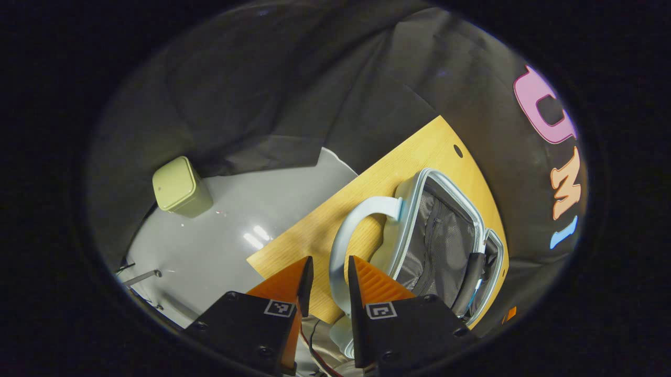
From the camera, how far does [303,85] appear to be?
46.1cm

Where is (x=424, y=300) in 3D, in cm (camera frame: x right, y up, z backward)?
(4.7, -6.5, -6.1)

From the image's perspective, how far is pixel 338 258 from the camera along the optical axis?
0.422ft

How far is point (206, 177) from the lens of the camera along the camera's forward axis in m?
0.723

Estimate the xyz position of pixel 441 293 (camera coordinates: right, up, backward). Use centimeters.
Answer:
(16.3, -17.8, -17.3)

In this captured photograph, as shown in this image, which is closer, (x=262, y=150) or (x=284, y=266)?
(x=284, y=266)

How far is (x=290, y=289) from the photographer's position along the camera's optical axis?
0.275 ft

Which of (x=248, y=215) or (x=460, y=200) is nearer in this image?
(x=460, y=200)

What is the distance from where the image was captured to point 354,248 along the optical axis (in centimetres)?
19.2

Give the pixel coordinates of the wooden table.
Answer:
[367,193]

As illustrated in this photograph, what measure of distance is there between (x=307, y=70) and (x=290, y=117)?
0.810ft

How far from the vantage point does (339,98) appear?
0.607 meters

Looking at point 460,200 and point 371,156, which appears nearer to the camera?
point 460,200

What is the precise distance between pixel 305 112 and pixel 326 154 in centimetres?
47.5

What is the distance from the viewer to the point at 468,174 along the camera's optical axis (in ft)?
1.352

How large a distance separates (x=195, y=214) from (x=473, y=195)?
1.157 metres

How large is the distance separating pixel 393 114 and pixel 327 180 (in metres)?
0.580

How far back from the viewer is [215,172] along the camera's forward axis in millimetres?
687
